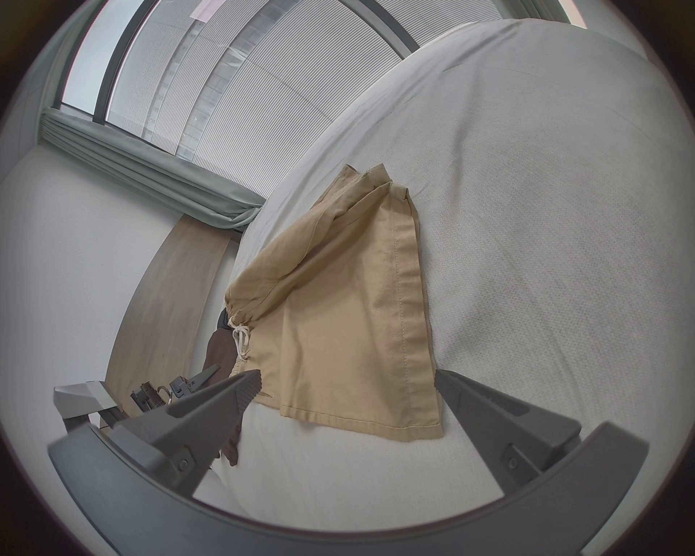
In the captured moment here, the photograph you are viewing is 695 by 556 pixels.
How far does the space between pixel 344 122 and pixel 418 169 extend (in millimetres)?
649

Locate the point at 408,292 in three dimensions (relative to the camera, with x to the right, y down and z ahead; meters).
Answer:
(0.051, 0.012, 0.153)

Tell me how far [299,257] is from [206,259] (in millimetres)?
1130

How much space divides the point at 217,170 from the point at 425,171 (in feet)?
4.62

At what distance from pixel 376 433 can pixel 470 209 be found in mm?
214

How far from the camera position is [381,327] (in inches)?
6.05

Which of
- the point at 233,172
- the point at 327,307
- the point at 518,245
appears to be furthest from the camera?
the point at 233,172

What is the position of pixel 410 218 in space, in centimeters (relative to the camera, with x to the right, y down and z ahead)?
(6.1, -5.8, 17.1)

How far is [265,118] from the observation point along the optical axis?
85.1 centimetres

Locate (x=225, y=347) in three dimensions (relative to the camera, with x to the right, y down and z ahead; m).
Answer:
(-0.338, 0.191, 0.447)

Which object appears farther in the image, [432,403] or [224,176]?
[224,176]

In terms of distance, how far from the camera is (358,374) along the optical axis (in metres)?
0.17

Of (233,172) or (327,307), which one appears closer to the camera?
(327,307)

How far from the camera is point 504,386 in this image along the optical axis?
8.6cm

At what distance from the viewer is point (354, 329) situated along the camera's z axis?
0.651ft

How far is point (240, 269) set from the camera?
2.677ft

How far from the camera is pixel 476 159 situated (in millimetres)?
151

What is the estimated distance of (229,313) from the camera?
429 millimetres

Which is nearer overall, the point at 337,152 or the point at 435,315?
the point at 435,315

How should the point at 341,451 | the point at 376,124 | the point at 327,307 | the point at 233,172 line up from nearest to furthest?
the point at 341,451 < the point at 327,307 < the point at 376,124 < the point at 233,172

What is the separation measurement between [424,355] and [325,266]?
0.577ft

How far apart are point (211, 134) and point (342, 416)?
1.50 m

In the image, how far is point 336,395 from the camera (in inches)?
7.10
